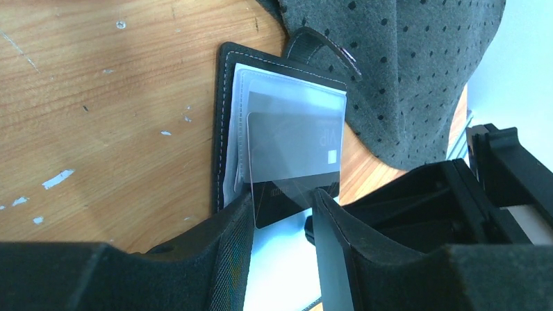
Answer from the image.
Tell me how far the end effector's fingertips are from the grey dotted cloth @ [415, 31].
0.167 meters

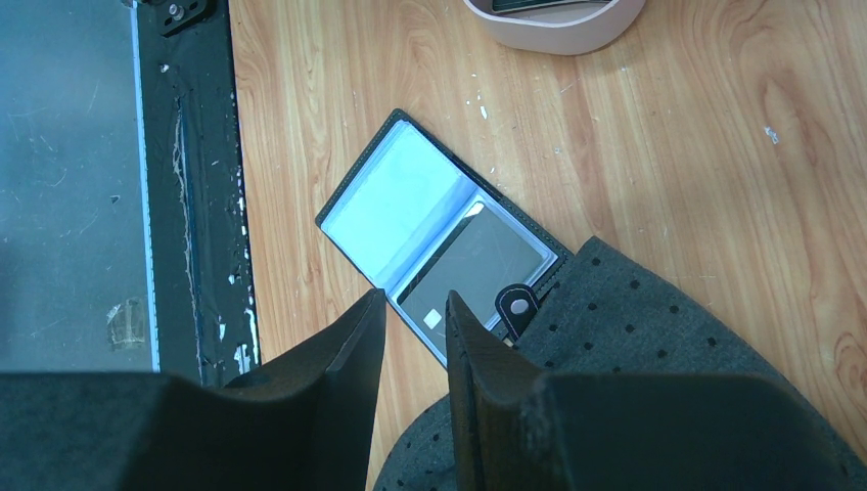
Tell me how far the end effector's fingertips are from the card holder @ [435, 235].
0.134 meters

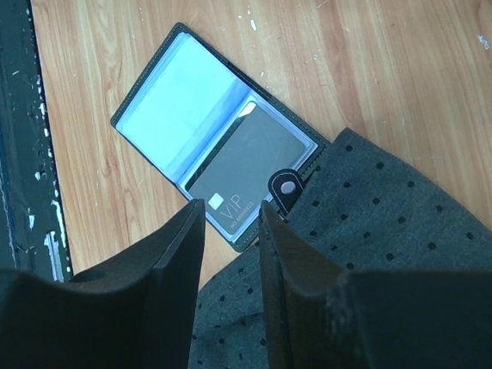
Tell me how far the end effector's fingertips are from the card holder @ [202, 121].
0.143 meters

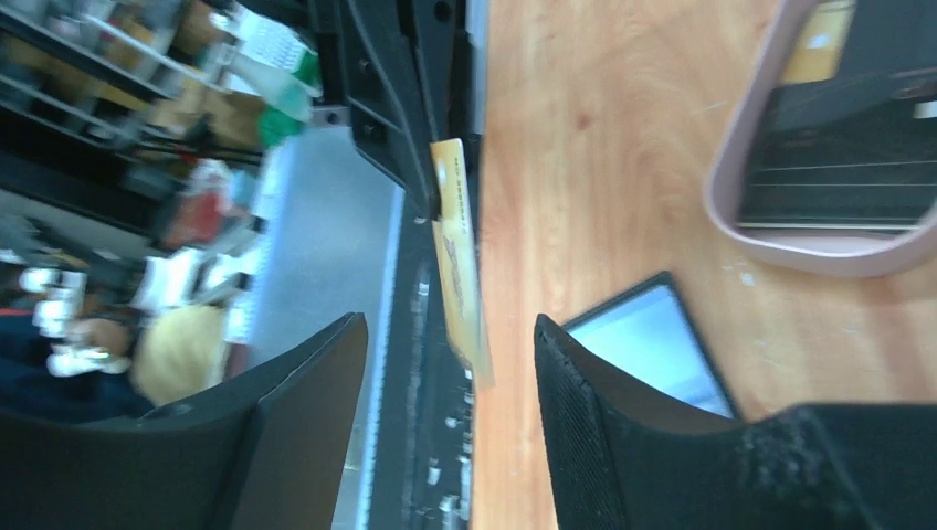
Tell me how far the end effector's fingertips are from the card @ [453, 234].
0.041 meters

